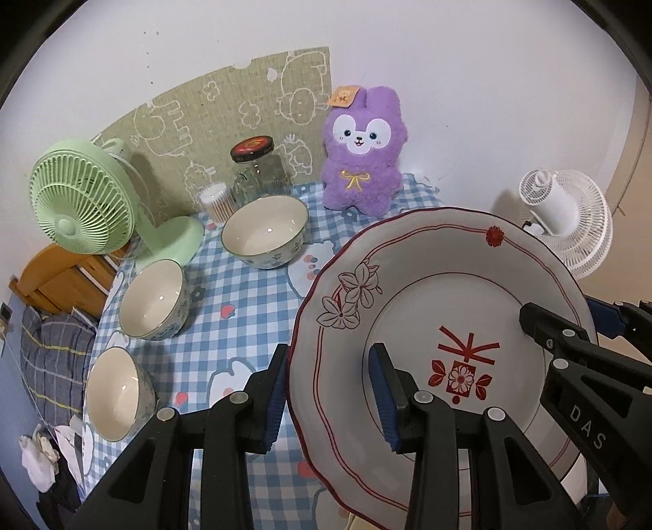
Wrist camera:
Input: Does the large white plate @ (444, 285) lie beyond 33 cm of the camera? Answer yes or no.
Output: No.
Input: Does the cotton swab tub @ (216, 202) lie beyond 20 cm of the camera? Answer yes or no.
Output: Yes.
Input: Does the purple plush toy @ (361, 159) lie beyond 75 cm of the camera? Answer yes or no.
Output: No.
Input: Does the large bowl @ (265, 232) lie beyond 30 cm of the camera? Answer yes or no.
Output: Yes.
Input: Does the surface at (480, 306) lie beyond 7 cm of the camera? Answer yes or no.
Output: Yes.
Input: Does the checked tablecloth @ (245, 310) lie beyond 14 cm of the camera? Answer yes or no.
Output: Yes.
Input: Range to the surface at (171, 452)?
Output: 4.9 cm.
